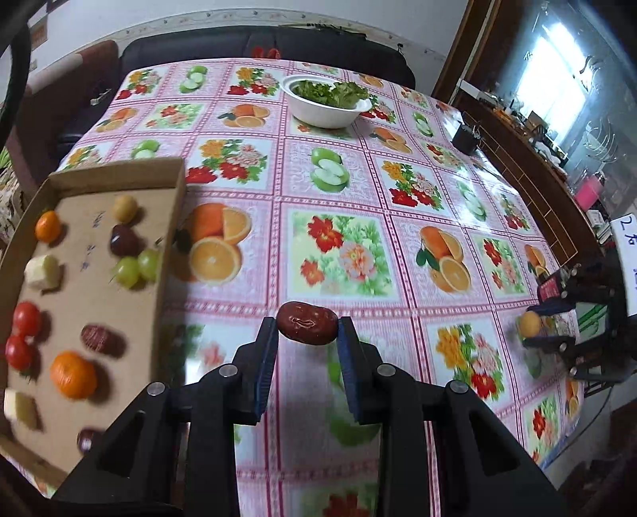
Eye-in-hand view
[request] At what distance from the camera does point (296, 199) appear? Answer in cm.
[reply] roughly 25.0 cm
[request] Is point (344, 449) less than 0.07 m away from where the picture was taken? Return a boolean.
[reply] false
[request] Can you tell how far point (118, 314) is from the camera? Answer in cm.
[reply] roughly 14.4 cm
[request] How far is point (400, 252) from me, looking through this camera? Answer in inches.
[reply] roughly 9.3 in
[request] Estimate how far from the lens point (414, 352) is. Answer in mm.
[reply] roughly 180 mm
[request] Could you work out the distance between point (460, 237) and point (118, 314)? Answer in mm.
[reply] roughly 370 mm
